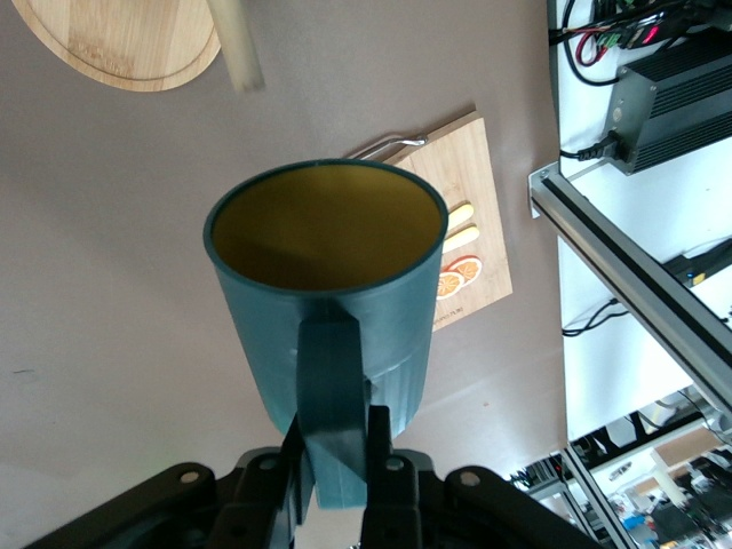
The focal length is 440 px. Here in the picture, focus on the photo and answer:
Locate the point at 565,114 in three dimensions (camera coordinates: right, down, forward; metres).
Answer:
(0.230, -0.193, 0.517)

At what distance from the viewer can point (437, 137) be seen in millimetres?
456

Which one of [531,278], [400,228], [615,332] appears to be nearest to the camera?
[400,228]

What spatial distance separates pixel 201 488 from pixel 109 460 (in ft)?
2.440

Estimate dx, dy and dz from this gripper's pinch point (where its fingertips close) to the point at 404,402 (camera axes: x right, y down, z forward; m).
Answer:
(0.024, -0.014, 0.009)

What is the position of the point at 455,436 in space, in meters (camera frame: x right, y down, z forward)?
(0.215, 0.392, 1.105)

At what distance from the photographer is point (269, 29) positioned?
1.156 feet

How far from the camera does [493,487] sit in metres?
0.106

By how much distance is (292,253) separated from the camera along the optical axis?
0.195m

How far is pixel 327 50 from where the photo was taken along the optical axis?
0.378 m

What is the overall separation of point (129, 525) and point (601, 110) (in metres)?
0.604

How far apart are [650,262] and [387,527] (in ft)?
1.504

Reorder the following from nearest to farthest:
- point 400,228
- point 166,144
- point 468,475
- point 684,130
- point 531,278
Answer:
point 468,475, point 400,228, point 166,144, point 684,130, point 531,278

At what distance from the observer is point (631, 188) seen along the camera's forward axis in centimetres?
64.3

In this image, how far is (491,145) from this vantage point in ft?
1.636

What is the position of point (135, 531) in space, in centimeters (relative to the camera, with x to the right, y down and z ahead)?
(-4.9, 5.3, 9.3)

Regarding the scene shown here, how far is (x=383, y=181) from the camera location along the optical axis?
6.77 inches

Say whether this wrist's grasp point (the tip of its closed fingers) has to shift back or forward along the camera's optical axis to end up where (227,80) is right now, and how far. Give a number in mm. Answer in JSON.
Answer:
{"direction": "forward", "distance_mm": 204}

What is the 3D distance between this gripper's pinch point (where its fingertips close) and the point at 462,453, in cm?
116.2

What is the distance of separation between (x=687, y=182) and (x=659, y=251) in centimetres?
15.7

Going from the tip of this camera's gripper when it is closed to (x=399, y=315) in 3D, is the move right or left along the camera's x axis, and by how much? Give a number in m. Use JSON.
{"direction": "right", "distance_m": 0.019}

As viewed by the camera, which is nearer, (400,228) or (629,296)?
(400,228)

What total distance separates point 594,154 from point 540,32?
182mm

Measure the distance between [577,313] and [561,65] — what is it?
52.4 cm

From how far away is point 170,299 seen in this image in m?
0.513

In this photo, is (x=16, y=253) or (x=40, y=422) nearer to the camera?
(x=16, y=253)

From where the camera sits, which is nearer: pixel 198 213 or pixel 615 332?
pixel 198 213
